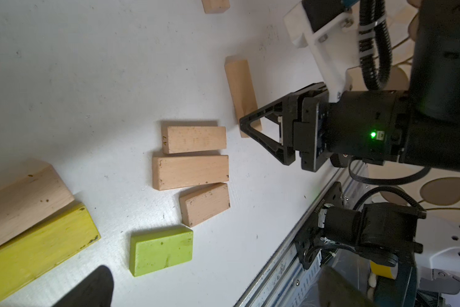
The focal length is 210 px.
Along the gripper's pointing direction, would the green block at (159, 249) lie beyond a 10cm advance? Reply YES or NO. NO.
Compute the lateral displacement of the green block at (159, 249) from the center of the fingertips. Use cm. 5.2cm to the left.
